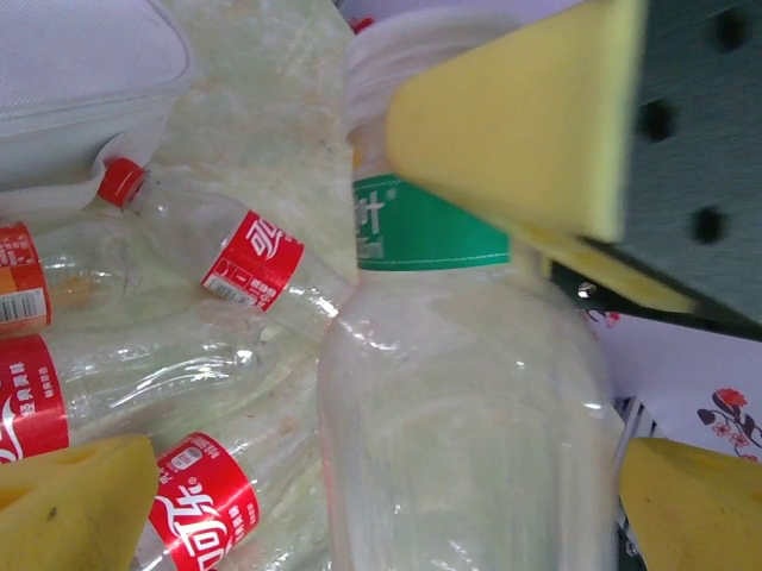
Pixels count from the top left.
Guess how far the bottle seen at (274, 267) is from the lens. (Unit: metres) 0.31 metres.
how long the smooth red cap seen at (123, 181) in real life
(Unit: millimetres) 30 millimetres.
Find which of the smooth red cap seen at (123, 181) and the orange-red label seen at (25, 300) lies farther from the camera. The smooth red cap.
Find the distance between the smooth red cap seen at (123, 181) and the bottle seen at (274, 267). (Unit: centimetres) 11 centimetres.
